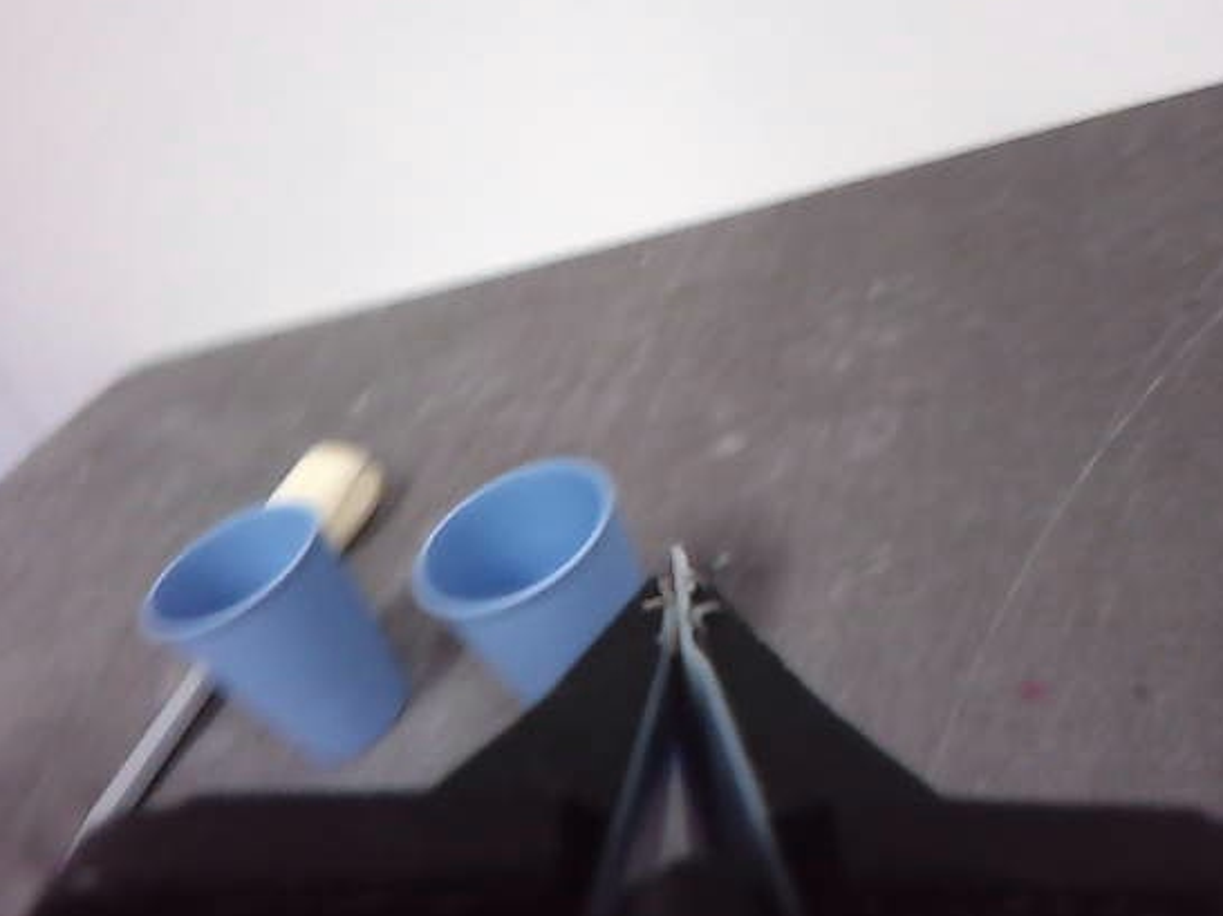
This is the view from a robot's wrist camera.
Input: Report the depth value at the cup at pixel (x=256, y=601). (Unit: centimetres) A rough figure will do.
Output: around 42 cm
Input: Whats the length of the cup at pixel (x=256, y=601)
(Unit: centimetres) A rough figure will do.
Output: around 12 cm
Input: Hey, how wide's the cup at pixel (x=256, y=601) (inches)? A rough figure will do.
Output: around 3 in
